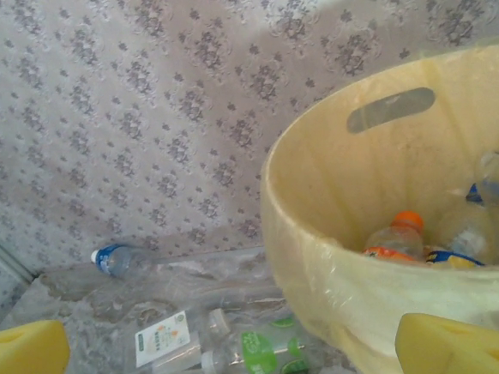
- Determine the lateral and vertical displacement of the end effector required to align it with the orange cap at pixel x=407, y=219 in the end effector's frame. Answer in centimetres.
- Shift 19.9 cm to the right and 9.9 cm down.
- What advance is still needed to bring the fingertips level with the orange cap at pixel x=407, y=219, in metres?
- 0.259 m more.
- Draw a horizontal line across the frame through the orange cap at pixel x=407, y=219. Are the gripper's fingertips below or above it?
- In the frame, the gripper's fingertips are below the orange cap at pixel x=407, y=219.
